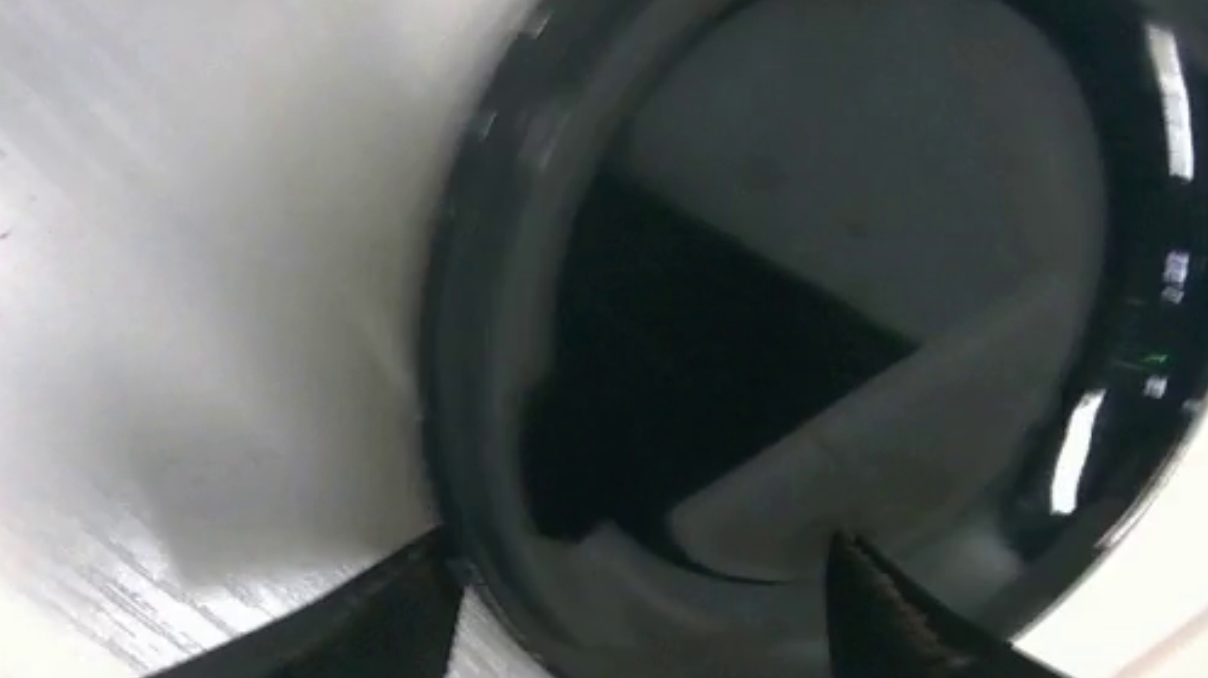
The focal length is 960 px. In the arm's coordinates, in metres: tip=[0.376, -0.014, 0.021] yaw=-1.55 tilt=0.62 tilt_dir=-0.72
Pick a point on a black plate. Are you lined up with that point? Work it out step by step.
Black plate: pixel (859, 183)
Spot straight below the gripper: (632, 541)
Error right in the image ≈ 0.036 m
Error up in the image ≈ 0.053 m
Image right, in the arm's axes = (cos(yaw), sin(yaw)) = (cos(-1.55), sin(-1.55)) = (0.021, -1.000)
Image up, in the arm's axes = (-sin(yaw), cos(yaw)) = (1.000, 0.021)
Move = error right × image right + error up × image up = 0.036 × (0.021, -1.000) + 0.053 × (1.000, 0.021) = (0.054, -0.035) m
Target = tip + move = (0.376, -0.014) + (0.054, -0.035) = (0.430, -0.049) m
Length of the move = √(0.054² + (-0.035)²) = 0.064 m
Lined up (within 0.02 m)? 0.064 ≥ 0.02, so no
